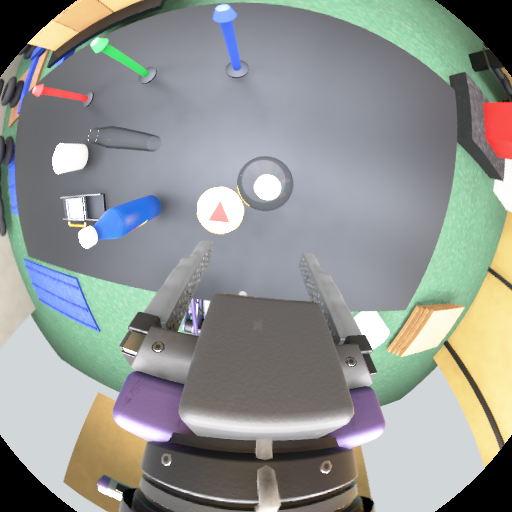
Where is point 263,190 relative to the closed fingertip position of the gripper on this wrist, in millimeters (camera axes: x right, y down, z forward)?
(8, -78, 49)

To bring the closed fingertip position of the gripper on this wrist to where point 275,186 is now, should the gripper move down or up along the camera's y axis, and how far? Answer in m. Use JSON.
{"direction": "up", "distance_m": 0.082}

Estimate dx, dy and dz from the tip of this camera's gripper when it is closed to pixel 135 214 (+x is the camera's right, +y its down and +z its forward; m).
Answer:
(-0.221, -0.074, 0.122)

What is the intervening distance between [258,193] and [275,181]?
0.025m

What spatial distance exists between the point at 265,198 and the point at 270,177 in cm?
2.7

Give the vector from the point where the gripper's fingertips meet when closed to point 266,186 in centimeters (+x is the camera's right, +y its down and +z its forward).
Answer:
(1.2, -8.2, 4.7)

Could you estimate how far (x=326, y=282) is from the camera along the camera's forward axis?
4.76 inches

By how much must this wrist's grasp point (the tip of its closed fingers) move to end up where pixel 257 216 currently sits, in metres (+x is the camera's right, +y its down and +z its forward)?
(0.003, -0.084, 0.234)

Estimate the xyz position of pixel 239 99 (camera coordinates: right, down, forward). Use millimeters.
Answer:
(-34, -321, 292)

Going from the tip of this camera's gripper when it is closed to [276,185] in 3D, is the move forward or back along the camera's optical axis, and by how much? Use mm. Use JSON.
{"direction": "forward", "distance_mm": 46}

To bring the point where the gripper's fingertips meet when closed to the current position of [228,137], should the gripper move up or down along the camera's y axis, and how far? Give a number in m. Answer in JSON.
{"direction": "up", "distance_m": 0.241}

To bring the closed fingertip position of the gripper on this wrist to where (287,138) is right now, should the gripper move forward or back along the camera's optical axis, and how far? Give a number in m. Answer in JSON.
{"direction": "forward", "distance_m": 0.161}

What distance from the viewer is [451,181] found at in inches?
12.79

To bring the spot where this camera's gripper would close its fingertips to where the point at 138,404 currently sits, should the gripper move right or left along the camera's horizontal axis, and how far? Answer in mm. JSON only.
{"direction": "left", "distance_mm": 32}

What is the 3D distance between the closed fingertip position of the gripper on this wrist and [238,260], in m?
0.284

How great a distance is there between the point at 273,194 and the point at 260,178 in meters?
0.025

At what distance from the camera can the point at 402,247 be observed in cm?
42.7

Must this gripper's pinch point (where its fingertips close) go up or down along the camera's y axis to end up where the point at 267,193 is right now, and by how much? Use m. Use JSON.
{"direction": "up", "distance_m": 0.074}

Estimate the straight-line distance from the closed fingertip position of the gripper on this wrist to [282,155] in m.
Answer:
0.276

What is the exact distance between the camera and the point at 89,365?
2616mm
